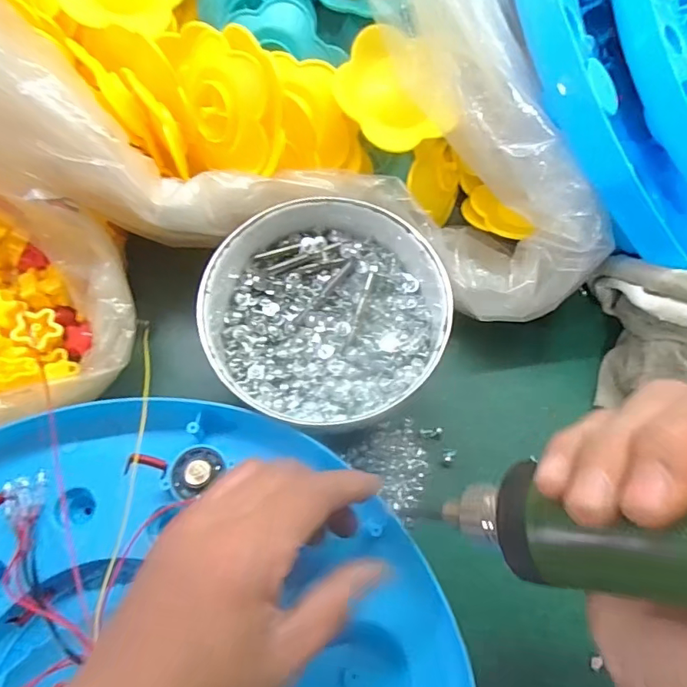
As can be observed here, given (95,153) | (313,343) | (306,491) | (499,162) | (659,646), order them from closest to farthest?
(659,646) < (306,491) < (95,153) < (499,162) < (313,343)

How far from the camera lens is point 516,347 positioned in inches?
13.87

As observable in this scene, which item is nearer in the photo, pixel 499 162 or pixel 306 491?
pixel 306 491

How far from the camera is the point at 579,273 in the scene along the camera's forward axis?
0.989 feet

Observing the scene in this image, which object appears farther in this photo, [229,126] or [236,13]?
[236,13]

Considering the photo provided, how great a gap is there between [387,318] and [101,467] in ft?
0.62

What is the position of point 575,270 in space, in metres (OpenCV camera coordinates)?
(0.138, -0.043, 0.300)

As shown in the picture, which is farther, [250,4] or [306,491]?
[250,4]

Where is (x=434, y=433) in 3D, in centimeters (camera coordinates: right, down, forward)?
(5.8, 5.7, 32.1)

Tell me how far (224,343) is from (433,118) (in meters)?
0.19

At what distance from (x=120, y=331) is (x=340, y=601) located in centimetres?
19.4

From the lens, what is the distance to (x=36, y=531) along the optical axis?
26.0 centimetres

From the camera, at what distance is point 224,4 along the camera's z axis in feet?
1.09

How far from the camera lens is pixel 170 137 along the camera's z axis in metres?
0.30

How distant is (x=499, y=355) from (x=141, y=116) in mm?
279

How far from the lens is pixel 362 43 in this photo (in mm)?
311

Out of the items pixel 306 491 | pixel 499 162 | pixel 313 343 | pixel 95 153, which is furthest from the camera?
pixel 313 343

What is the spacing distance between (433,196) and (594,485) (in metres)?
0.25

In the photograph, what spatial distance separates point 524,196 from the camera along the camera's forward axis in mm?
291

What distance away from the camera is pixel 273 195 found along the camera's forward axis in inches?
12.09

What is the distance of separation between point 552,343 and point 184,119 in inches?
11.10

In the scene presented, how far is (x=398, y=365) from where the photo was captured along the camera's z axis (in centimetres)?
31.6

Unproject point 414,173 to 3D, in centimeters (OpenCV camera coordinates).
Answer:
(4.6, -11.0, 32.9)
